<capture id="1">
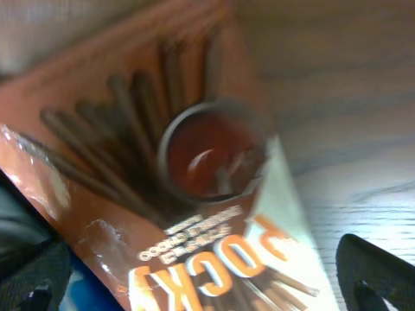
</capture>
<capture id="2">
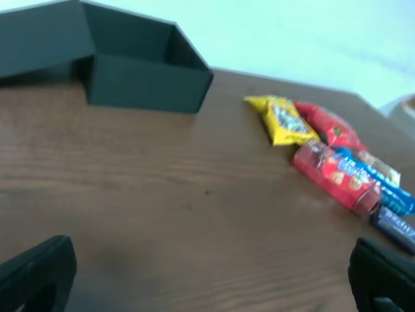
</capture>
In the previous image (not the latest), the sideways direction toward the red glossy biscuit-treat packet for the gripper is left.
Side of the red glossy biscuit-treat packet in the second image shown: right.
